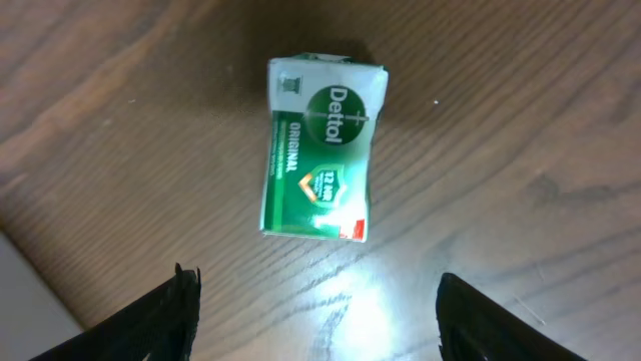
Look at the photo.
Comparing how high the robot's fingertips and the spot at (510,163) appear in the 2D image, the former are lower.
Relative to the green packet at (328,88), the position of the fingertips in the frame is lower.
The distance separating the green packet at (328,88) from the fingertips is 9.3 centimeters.
